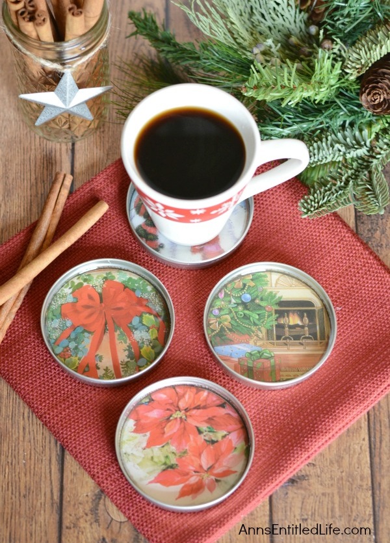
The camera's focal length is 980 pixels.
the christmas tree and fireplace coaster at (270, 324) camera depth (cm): 67.0
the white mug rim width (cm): 8.5
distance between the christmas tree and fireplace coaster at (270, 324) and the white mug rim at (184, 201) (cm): 12.0
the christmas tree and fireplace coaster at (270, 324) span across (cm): 9.0
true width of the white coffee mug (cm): 11.7
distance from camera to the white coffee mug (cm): 61.0
